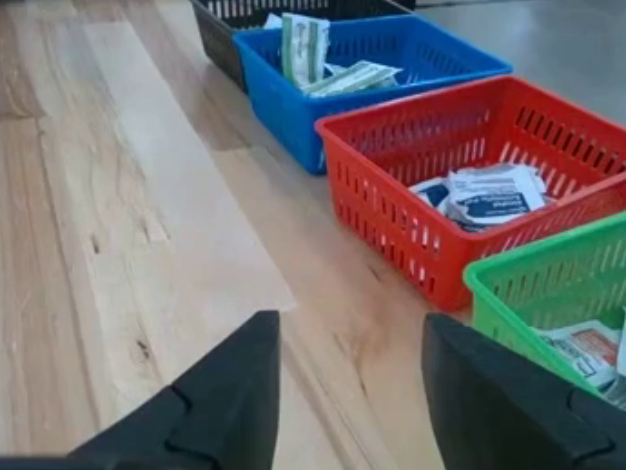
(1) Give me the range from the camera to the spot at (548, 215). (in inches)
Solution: 10.2 inches or so.
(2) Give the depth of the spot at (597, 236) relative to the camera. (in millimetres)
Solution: About 250 millimetres from the camera.
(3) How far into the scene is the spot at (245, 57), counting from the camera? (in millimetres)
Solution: The camera is 378 millimetres from the spot at (245, 57).
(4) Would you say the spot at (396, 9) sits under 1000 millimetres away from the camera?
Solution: yes
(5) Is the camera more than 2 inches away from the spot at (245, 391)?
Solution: yes
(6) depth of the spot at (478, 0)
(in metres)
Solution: The camera is 3.631 metres from the spot at (478, 0).
